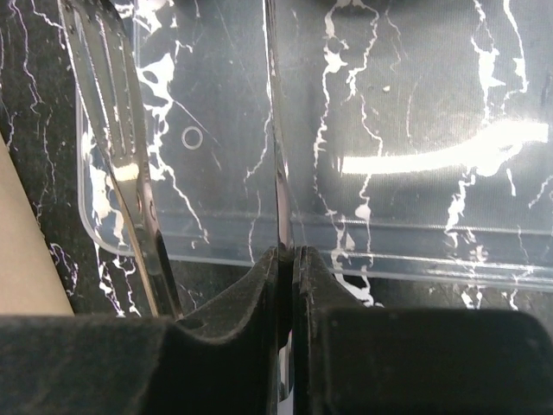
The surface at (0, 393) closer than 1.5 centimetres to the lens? No
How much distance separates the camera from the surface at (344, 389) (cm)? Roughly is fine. 3 centimetres or so.
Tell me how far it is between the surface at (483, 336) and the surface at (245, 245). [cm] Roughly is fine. Somewhere around 16 centimetres.
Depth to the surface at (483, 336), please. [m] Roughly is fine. Maybe 0.03 metres.
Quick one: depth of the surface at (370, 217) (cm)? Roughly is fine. Somewhere near 17 centimetres.
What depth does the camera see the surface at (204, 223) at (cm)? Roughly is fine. 19 centimetres, roughly.
